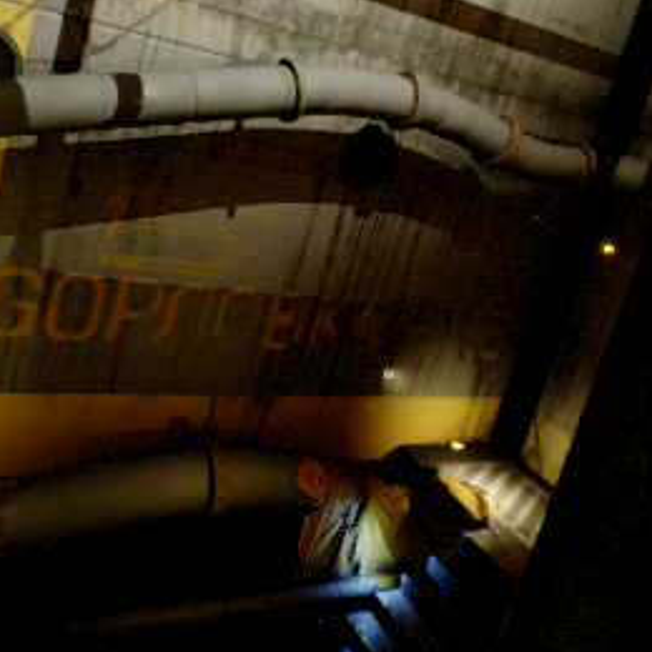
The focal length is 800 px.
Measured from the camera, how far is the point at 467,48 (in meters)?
9.84

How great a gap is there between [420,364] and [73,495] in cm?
528

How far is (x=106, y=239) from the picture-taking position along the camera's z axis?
8.54m

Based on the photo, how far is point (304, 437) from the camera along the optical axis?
11.2 m

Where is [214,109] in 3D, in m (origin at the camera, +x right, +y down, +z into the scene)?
(-1.04, -2.05, 7.22)

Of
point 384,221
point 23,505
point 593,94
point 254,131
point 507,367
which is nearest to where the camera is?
point 23,505

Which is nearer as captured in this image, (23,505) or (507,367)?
(23,505)

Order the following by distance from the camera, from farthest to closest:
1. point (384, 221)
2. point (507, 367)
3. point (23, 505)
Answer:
point (507, 367) → point (384, 221) → point (23, 505)

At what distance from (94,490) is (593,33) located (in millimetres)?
8661

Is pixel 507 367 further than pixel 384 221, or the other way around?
pixel 507 367

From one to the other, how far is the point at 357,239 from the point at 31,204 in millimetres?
4094

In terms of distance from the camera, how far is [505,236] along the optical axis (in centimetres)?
1157

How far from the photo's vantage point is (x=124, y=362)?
932 cm

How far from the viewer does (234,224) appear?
9252 millimetres

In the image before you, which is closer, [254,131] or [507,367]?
[254,131]

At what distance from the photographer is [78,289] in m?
8.64

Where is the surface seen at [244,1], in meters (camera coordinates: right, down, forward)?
(-0.87, -3.50, 8.11)

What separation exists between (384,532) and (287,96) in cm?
595

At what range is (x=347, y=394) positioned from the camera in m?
11.3

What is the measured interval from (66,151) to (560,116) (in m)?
6.89

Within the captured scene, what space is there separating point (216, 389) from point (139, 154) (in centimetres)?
323

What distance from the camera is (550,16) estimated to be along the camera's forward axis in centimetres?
1028

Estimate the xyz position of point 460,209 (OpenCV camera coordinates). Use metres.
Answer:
(1.82, -1.66, 10.92)
